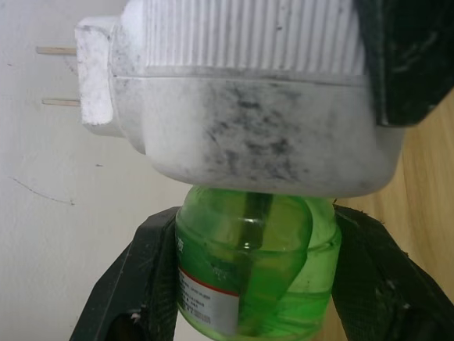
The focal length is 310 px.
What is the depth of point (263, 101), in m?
0.052
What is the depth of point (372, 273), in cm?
6.4
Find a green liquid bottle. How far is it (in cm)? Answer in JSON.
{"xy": [252, 271], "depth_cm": 6.5}
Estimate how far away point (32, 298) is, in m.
0.165
